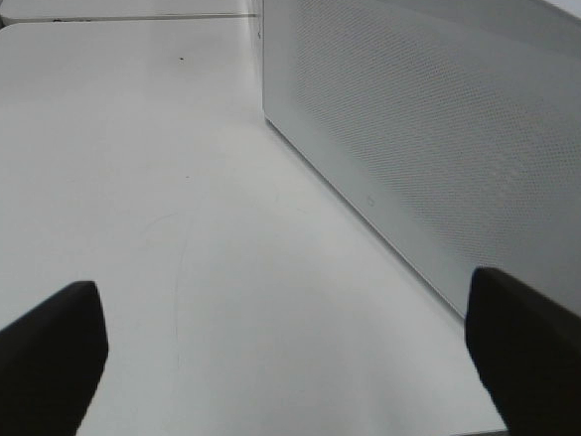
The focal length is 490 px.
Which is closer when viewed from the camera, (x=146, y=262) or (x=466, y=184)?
(x=466, y=184)

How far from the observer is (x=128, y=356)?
15.01 inches

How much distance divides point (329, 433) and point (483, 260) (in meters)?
0.161

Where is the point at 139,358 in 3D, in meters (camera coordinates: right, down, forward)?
(-0.115, 0.107, 0.380)

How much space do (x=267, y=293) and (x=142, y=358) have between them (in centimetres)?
11.0

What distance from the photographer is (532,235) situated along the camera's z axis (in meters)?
0.300

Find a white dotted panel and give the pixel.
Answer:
[437,135]

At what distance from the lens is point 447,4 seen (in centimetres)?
28.3

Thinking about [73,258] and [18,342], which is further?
[73,258]

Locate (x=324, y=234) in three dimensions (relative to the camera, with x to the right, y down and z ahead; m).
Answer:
(0.032, 0.016, 0.461)

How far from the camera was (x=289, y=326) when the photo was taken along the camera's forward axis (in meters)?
0.400

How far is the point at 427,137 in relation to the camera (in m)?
0.343

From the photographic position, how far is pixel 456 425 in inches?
13.95

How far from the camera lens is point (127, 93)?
599 mm

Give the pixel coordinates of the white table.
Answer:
[121,183]

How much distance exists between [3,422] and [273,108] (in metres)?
0.485

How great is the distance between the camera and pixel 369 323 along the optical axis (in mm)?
403

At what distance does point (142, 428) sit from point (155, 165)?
0.876 feet

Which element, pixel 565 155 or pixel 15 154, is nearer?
pixel 565 155
